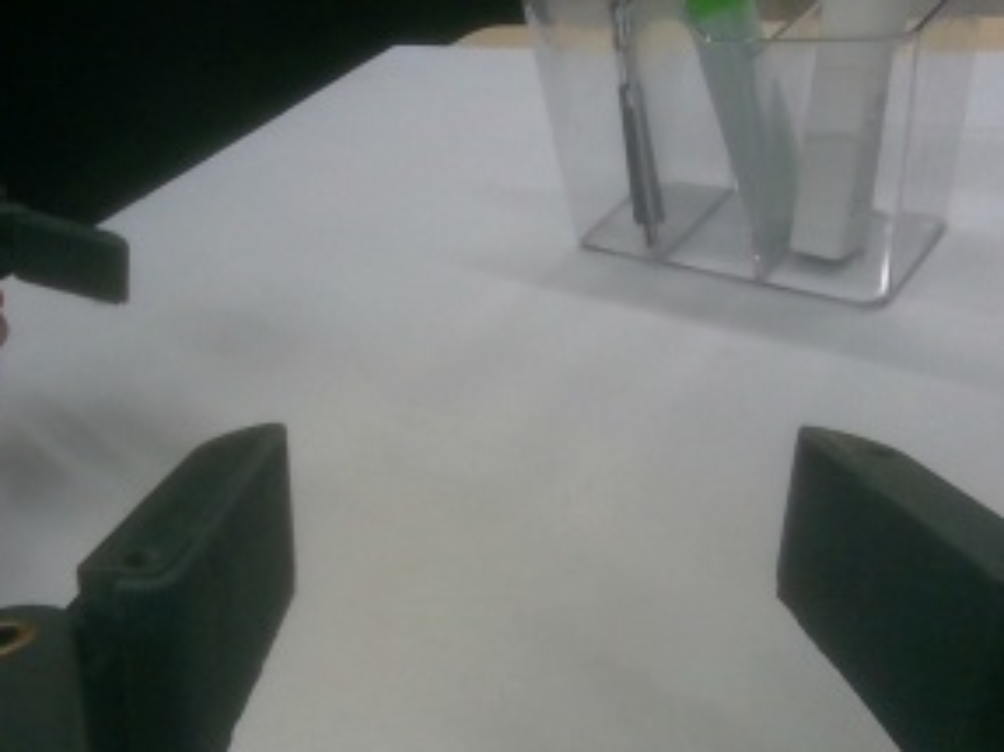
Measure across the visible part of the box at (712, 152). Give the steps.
Physical size: about 13.4 cm
Endpoints: (557, 152), (956, 152)
Apparent size = 956 - 557 = 399 px
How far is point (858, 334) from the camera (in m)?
0.243
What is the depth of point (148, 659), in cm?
6.5
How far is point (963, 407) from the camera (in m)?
0.210
